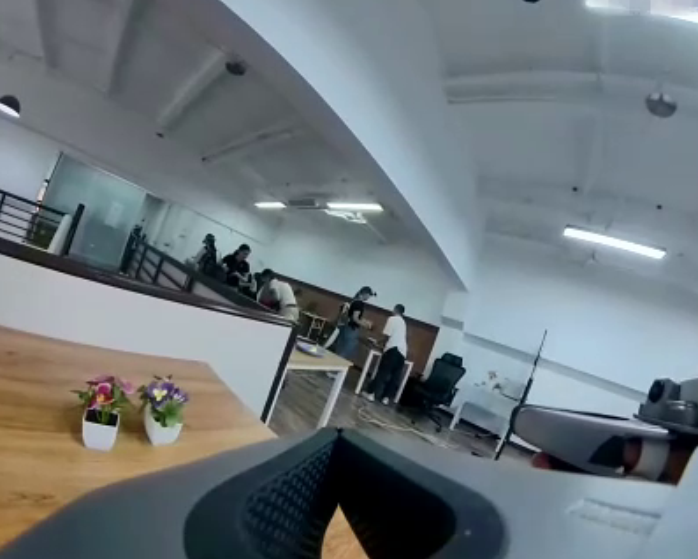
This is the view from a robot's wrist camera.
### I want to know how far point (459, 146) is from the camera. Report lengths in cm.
269.5 cm

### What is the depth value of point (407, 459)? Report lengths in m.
0.075 m

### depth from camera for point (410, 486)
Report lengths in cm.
6.2 cm

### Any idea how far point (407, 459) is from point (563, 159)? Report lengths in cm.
348.8 cm

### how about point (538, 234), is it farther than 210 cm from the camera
Yep

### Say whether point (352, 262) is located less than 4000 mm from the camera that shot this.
Nope

